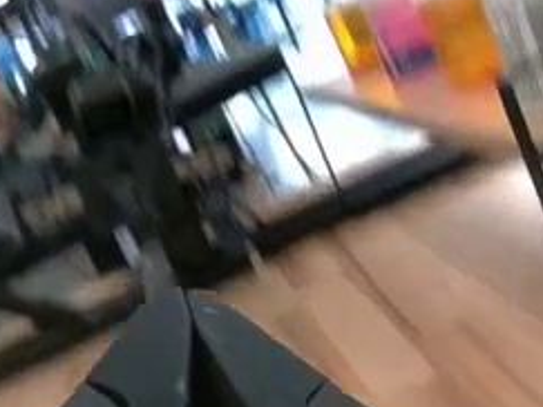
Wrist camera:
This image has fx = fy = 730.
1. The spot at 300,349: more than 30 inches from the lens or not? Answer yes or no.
No
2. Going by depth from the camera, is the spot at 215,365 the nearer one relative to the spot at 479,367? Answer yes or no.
Yes
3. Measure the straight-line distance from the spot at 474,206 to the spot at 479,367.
9.6 inches
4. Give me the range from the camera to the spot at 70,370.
It's 27.1 inches away.
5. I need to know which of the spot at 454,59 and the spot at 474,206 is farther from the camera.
Farther: the spot at 474,206
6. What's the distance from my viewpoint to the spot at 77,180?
Somewhere near 21.6 inches.
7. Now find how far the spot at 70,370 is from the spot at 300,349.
It's about 10.0 inches.
